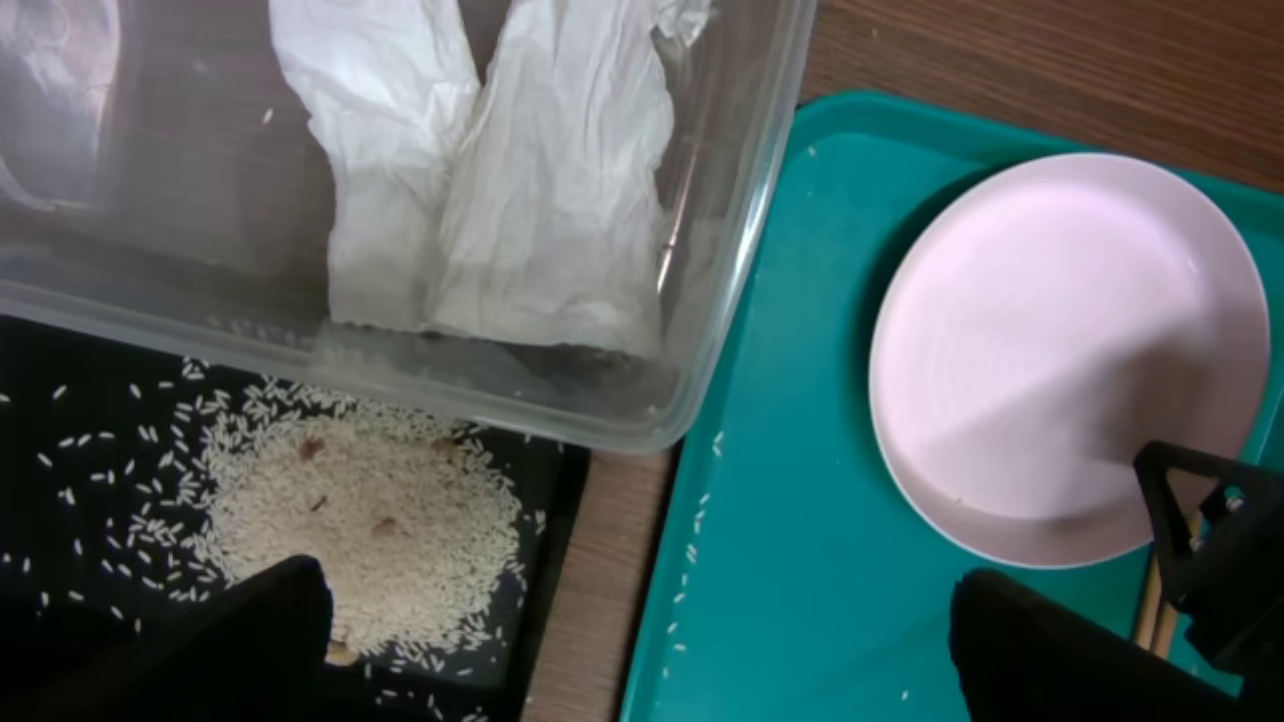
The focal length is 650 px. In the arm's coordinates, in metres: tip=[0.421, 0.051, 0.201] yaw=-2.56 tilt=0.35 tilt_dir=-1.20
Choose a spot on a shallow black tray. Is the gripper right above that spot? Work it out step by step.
Shallow black tray: pixel (51, 357)
Going straight down, the gripper lands at: (613, 436)
Gap right in the picture ≈ -0.238 m
Gap up in the picture ≈ 0.013 m
Picture right, in the arm's axes = (cos(yaw), sin(yaw)) = (cos(-2.56), sin(-2.56)) = (-0.836, -0.549)
Picture up, in the arm's axes = (-sin(yaw), cos(yaw)) = (0.549, -0.836)
Move = gap right × picture right + gap up × picture up = -0.238 × (-0.836, -0.549) + 0.013 × (0.549, -0.836) = (0.206, 0.120) m
Target = tip + move = (0.421, 0.051) + (0.206, 0.120) = (0.627, 0.171) m
Length of the move = √(0.206² + 0.120²) = 0.238 m
Lined up (within 0.02 m)? 0.238 ≥ 0.02, so no
